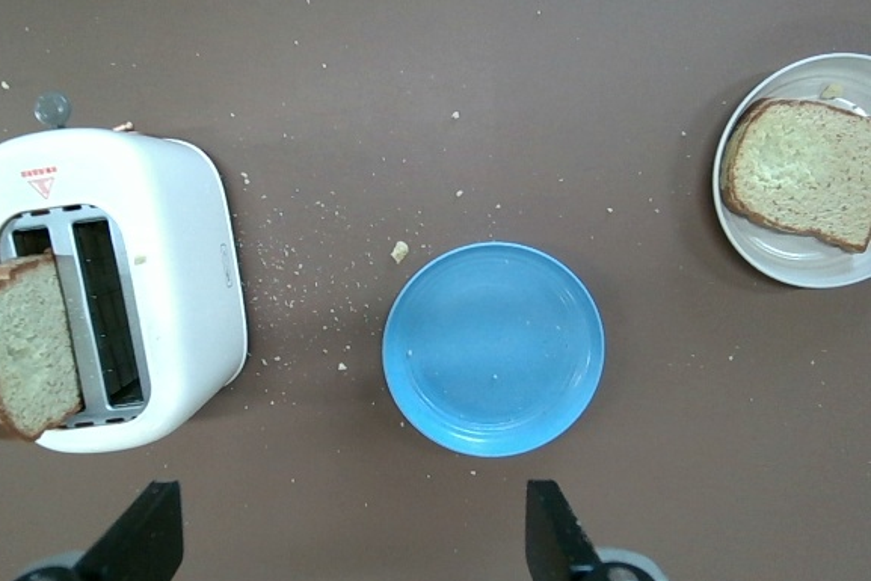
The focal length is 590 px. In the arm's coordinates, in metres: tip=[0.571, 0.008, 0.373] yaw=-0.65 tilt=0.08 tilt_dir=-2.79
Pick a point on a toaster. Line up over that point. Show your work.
Toaster: pixel (127, 205)
Spot straight below the gripper: (400, 274)
Offset right in the picture ≈ -0.171 m
Offset up in the picture ≈ 0.073 m
Picture right, in the arm's axes = (cos(yaw), sin(yaw)) = (cos(-0.65), sin(-0.65)) = (0.796, -0.605)
Picture up, in the arm's axes = (-sin(yaw), cos(yaw)) = (0.605, 0.796)
Move = offset right × picture right + offset up × picture up = -0.171 × (0.796, -0.605) + 0.073 × (0.605, 0.796) = (-0.092, 0.162) m
Goal = tip + move = (0.571, 0.008) + (-0.092, 0.162) = (0.479, 0.170) m
Length of the move = √((-0.092)² + 0.162²) = 0.186 m
Lined up already (within 0.02 m)? 0.186 ≥ 0.02, so no
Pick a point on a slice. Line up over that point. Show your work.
Slice: pixel (14, 359)
Spot straight below the gripper: (400, 274)
Offset right in the picture ≈ -0.222 m
Offset up in the picture ≈ -0.014 m
Picture right, in the arm's axes = (cos(yaw), sin(yaw)) = (cos(-0.65), sin(-0.65)) = (0.796, -0.605)
Picture up, in the arm's axes = (-sin(yaw), cos(yaw)) = (0.605, 0.796)
Move = offset right × picture right + offset up × picture up = -0.222 × (0.796, -0.605) + (-0.014) × (0.605, 0.796) = (-0.185, 0.123) m
Goal = tip + move = (0.571, 0.008) + (-0.185, 0.123) = (0.386, 0.131) m
Length of the move = √((-0.185)² + 0.123²) = 0.222 m
Lined up already (within 0.02 m)? 0.222 ≥ 0.02, so no
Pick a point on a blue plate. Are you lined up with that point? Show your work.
Blue plate: pixel (494, 349)
Spot straight below the gripper: (400, 274)
Offset right in the picture ≈ 0.087 m
Offset up in the picture ≈ -0.070 m
Picture right, in the arm's axes = (cos(yaw), sin(yaw)) = (cos(-0.65), sin(-0.65)) = (0.796, -0.605)
Picture up, in the arm's axes = (-sin(yaw), cos(yaw)) = (0.605, 0.796)
Move = offset right × picture right + offset up × picture up = 0.087 × (0.796, -0.605) + (-0.070) × (0.605, 0.796) = (0.027, -0.108) m
Goal = tip + move = (0.571, 0.008) + (0.027, -0.108) = (0.598, -0.100) m
Length of the move = √(0.027² + (-0.108)²) = 0.111 m
Lined up (within 0.02 m)? 0.111 ≥ 0.02, so no
